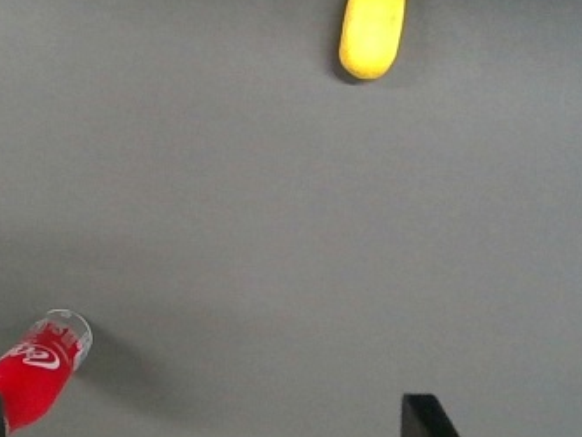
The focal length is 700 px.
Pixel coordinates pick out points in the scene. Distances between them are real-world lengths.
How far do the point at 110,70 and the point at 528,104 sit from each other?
340 millimetres

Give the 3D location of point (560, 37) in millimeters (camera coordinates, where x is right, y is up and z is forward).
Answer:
(215, 146, 567)

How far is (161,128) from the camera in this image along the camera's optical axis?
1.845 feet

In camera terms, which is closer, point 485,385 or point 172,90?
point 172,90

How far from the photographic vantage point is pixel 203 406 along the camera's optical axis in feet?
2.021

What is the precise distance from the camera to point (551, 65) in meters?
0.571

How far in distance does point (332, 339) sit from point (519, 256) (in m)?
0.173

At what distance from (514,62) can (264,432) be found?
37.9cm

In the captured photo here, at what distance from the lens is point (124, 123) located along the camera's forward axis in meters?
0.559

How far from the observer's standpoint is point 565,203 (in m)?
0.597

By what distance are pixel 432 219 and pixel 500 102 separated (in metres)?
0.110

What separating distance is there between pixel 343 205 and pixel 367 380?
6.21 inches

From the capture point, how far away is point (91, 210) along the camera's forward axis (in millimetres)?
572

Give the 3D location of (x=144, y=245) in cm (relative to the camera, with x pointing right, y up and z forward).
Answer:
(-12.4, -2.3, 58.2)

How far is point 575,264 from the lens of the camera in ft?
2.003

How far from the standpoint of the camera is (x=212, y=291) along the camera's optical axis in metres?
0.594

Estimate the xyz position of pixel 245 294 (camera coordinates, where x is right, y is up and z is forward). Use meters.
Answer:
(-0.039, -0.064, 0.596)

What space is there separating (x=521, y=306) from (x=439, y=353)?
8.0cm

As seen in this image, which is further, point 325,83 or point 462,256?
point 462,256

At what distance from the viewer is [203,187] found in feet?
1.886

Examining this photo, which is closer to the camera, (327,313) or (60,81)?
(60,81)
